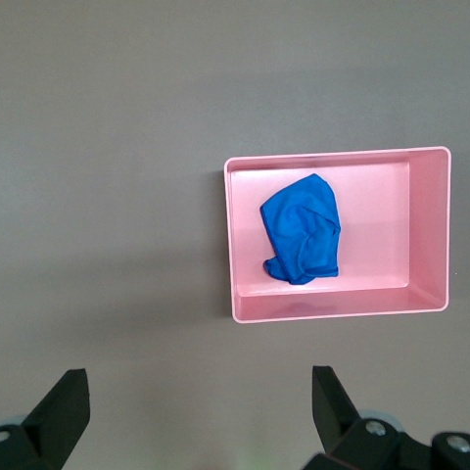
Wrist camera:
Q: Tell me how wide the cloth is.
A: 11.7 centimeters or so.
Q: Could you estimate how far the pink bin is from the camera?
A: Estimated at 62.9 centimeters.
Q: longest dimension the cloth
A: 16.6 centimeters or so.
Q: Looking at this photo, what's the depth of the cloth?
A: Looks like 61.7 centimeters.
Q: Distance between the pink bin at (392, 193) and the cloth at (300, 214) please
A: Around 16.1 centimeters, point to point.
